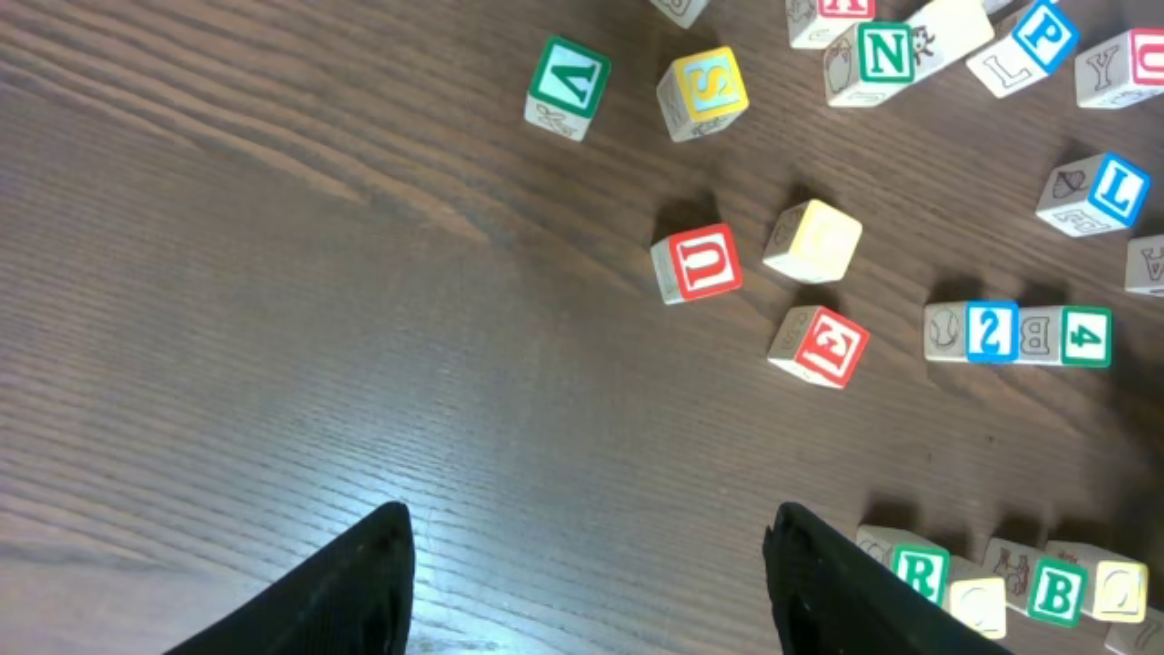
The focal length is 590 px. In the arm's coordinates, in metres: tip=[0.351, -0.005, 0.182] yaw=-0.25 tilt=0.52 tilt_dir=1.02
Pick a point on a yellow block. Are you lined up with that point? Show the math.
Yellow block: at (710, 75)
Spot straight below the gripper: (515, 415)
Offset right in the picture: about 0.085 m
Offset up in the picture: about 0.157 m
Picture right, in the arm's axes = (cos(yaw), sin(yaw)) = (cos(-0.25), sin(-0.25)) = (0.969, -0.247)
Picture up, in the arm's axes = (-sin(yaw), cos(yaw)) = (0.247, 0.969)
Move = offset right * picture right + offset up * picture up = 0.085 * (0.969, -0.247) + 0.157 * (0.247, 0.969) = (0.121, 0.131) m
Goal = tip + move = (0.351, -0.005) + (0.121, 0.131) = (0.472, 0.126) m
Length of the move = sqrt(0.121^2 + 0.131^2) = 0.178 m
Lined up (within 0.02 m)? 0.178 >= 0.02, so no
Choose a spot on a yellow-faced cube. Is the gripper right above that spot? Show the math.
Yellow-faced cube: at (813, 239)
Spot straight below the gripper: (515, 415)
Offset right in the picture: about 0.135 m
Offset up in the picture: about 0.084 m
Picture right, in the arm's axes = (cos(yaw), sin(yaw)) = (cos(-0.25), sin(-0.25)) = (0.969, -0.247)
Picture up, in the arm's axes = (-sin(yaw), cos(yaw)) = (0.247, 0.969)
Move = offset right * picture right + offset up * picture up = 0.135 * (0.969, -0.247) + 0.084 * (0.247, 0.969) = (0.152, 0.048) m
Goal = tip + move = (0.351, -0.005) + (0.152, 0.048) = (0.503, 0.043) m
Length of the move = sqrt(0.152^2 + 0.048^2) = 0.159 m
Lined up (within 0.02 m)? 0.159 >= 0.02, so no
